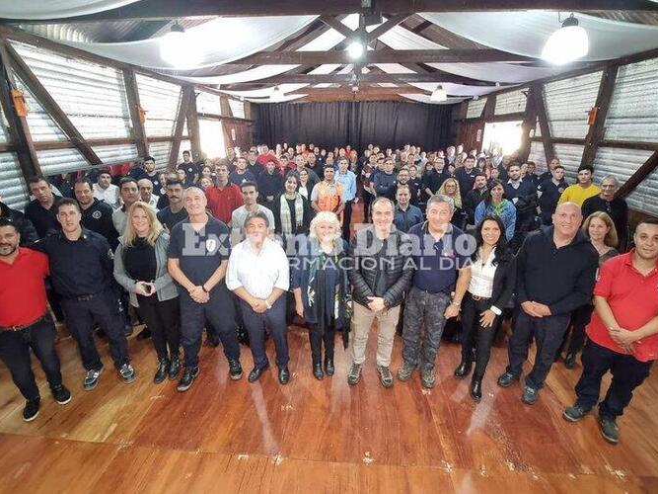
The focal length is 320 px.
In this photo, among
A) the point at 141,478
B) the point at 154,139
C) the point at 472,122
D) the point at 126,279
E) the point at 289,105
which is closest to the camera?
the point at 141,478

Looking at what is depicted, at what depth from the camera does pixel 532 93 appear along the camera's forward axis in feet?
29.2

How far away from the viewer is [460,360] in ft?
11.4

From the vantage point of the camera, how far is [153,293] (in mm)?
2793

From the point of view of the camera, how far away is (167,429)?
261 centimetres

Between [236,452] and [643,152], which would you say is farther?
[643,152]

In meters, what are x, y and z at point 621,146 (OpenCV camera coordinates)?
(5.45, -1.87, 5.86)

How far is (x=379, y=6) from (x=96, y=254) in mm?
4107

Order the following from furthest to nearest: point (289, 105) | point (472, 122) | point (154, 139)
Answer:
point (289, 105) → point (472, 122) → point (154, 139)

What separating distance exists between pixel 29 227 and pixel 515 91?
12.5 metres

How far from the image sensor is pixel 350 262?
108 inches

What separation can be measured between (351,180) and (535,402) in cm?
524

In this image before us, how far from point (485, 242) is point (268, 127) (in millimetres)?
18735

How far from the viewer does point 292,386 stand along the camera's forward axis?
121 inches

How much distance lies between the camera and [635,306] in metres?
2.23

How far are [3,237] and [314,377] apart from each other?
8.97 feet

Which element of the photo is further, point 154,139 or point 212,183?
point 154,139

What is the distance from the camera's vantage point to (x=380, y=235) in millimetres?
2615

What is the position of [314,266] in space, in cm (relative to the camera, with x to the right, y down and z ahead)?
(-13, 17, 271)

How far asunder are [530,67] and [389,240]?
7.04 meters

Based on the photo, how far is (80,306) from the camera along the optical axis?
9.12 feet

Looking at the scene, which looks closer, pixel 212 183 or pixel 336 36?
pixel 212 183

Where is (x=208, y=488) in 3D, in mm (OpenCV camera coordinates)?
(-825, 1657, 2169)
